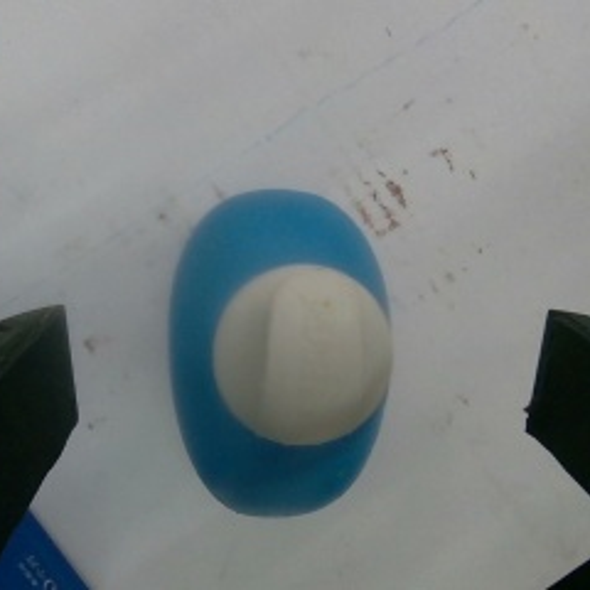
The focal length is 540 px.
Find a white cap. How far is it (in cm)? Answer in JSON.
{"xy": [303, 338], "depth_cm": 8.6}
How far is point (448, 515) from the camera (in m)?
0.30
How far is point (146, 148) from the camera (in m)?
0.28
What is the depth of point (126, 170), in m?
0.28
